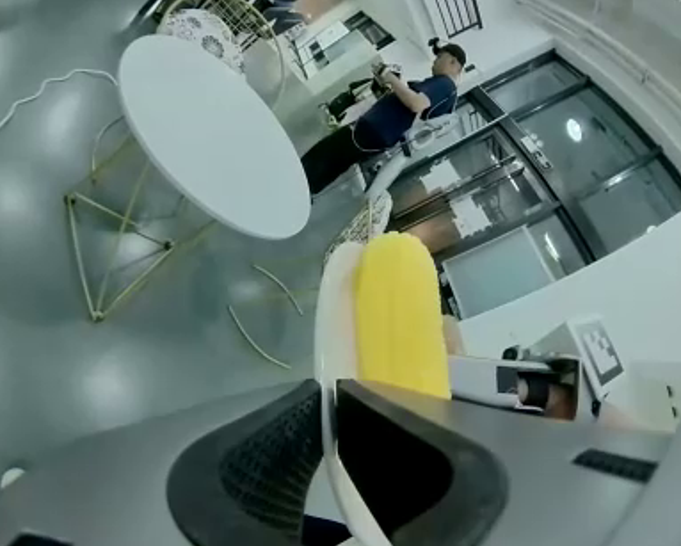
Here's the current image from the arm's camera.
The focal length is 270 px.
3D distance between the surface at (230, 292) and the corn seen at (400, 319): 1135 millimeters
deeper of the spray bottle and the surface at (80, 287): spray bottle not visible
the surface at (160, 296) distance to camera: 839 millimeters
